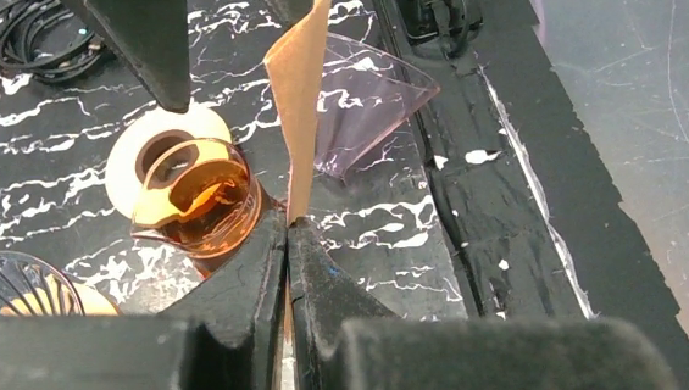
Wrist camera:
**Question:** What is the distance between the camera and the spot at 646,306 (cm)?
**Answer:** The depth is 36.6 centimetres.

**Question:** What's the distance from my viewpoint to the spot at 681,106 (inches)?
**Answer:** 16.8 inches from the camera.

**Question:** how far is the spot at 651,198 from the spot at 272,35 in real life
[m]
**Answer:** Close to 0.359 metres.

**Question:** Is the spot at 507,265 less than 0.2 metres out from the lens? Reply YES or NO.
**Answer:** NO

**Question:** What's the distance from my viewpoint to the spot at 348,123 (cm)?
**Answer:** It's about 45.4 centimetres away.

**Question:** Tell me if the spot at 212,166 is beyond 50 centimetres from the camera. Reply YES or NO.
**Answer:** NO

